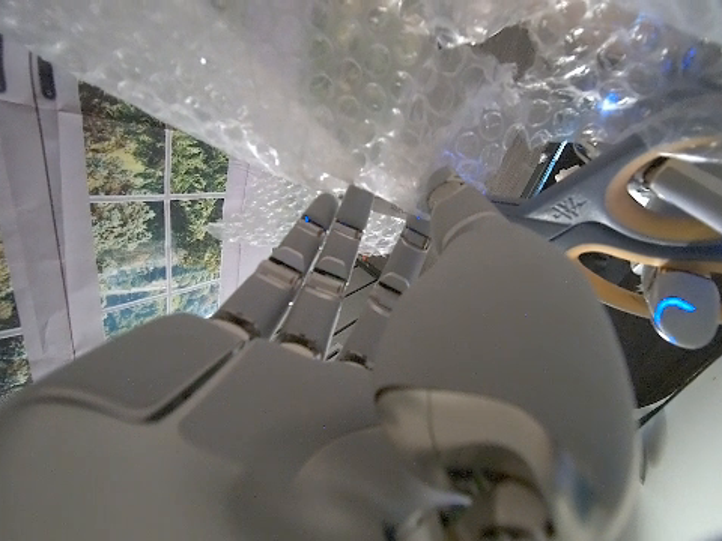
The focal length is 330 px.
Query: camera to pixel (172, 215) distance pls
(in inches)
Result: 28.3
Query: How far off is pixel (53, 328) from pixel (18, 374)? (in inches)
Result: 3.3
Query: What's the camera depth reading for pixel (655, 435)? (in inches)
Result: 58.9
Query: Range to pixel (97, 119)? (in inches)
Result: 22.7
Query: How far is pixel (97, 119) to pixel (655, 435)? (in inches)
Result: 91.6
